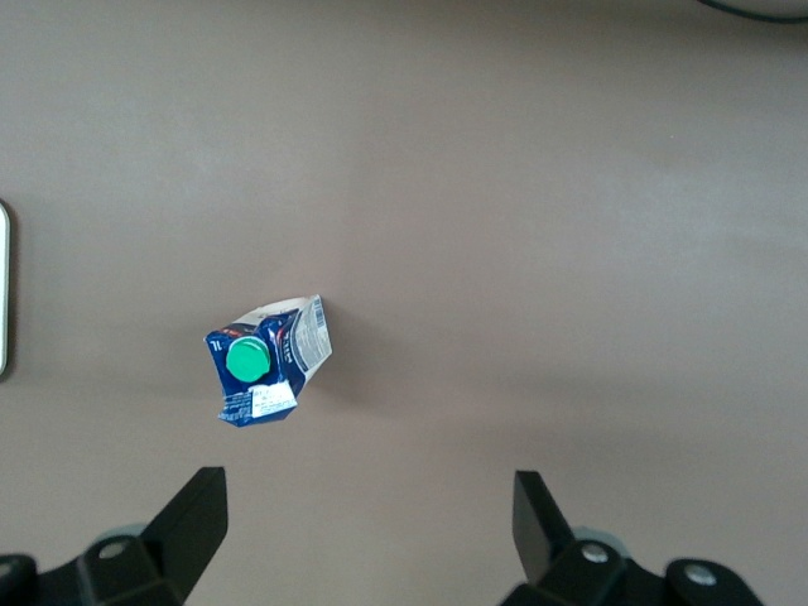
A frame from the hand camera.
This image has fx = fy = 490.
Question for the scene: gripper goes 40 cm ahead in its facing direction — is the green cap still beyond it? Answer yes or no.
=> No
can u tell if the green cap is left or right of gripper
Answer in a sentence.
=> With the gripper as reference, the green cap sits to the left.
